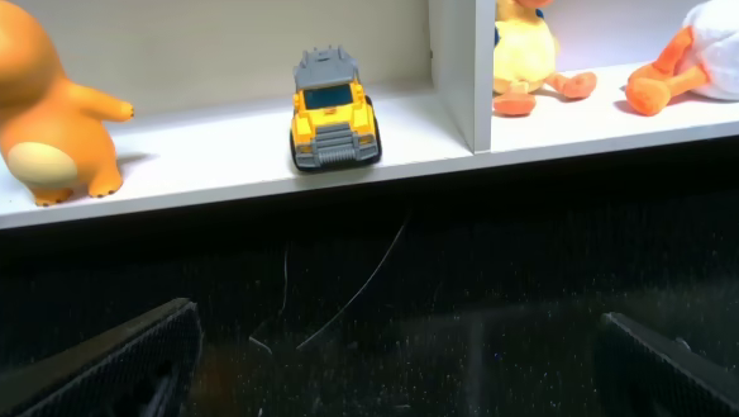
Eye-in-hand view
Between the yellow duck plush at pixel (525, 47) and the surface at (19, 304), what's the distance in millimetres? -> 494
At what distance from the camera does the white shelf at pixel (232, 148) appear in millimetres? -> 352
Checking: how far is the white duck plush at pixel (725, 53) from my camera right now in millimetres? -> 289
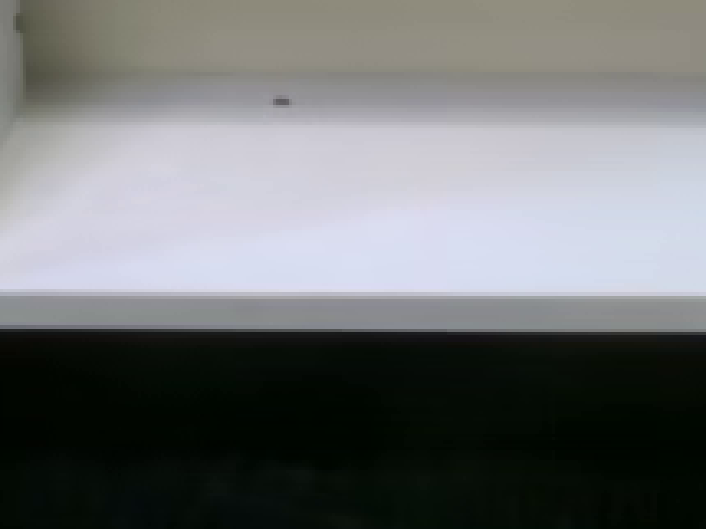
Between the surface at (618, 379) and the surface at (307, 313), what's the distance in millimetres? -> 157
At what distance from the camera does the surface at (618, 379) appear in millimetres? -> 426
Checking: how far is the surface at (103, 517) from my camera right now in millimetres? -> 348
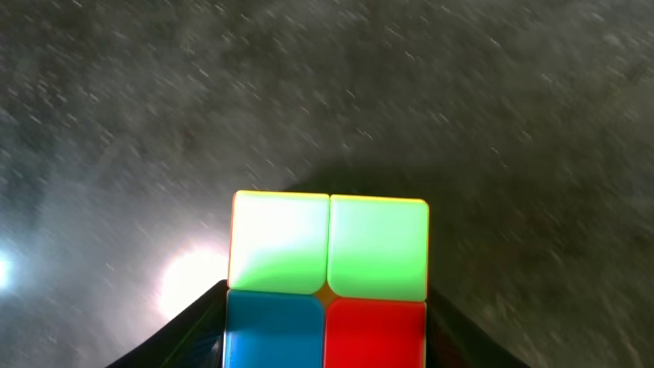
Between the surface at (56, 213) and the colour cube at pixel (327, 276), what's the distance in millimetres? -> 131
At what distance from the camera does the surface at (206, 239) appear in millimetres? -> 140
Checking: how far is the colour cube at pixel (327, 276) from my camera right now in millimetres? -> 85
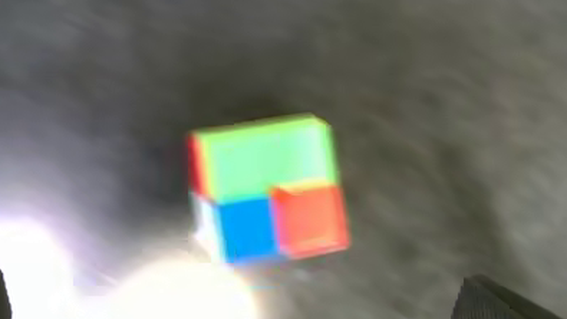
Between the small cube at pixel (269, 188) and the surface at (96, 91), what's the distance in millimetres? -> 97
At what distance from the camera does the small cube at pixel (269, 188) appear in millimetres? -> 192
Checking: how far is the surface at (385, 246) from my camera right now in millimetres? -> 258
